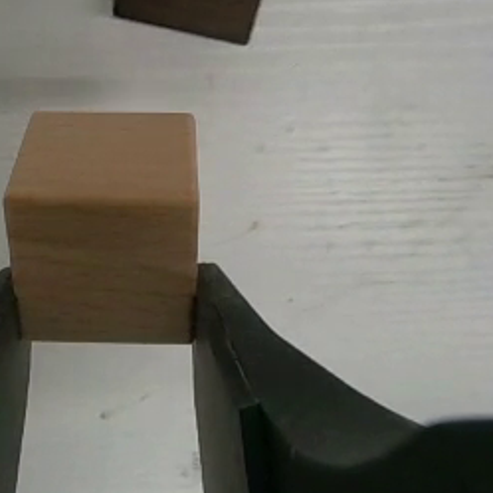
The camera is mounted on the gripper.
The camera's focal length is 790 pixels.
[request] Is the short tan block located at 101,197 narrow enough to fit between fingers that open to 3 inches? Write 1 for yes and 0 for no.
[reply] 1
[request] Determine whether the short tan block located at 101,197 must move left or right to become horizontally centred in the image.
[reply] right
